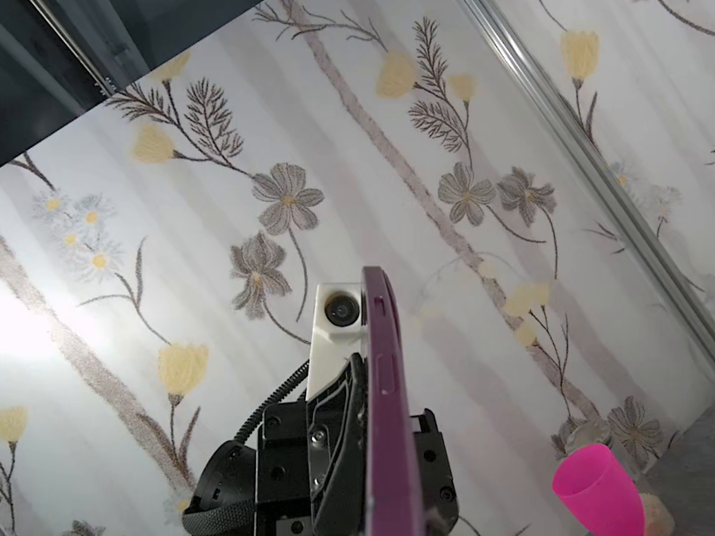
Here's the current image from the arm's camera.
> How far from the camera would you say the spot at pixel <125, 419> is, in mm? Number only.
701
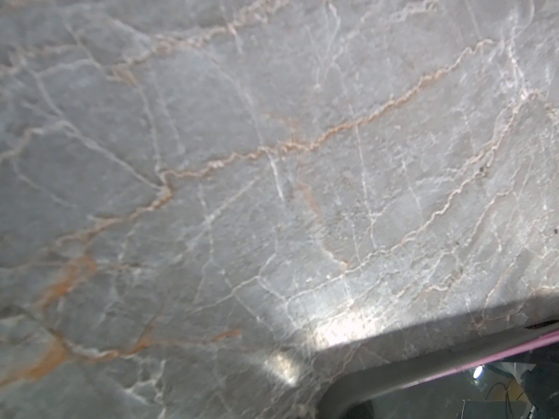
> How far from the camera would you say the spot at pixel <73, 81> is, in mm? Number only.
76
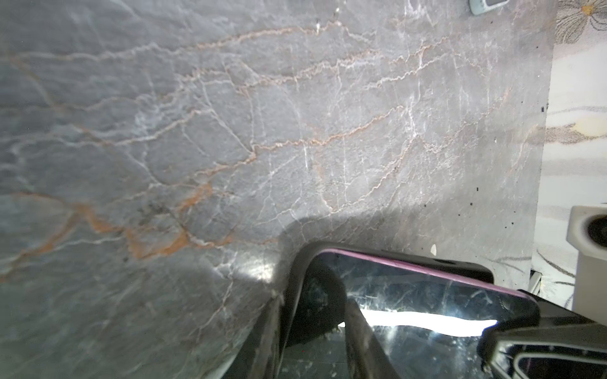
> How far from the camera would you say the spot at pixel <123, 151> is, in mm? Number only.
63
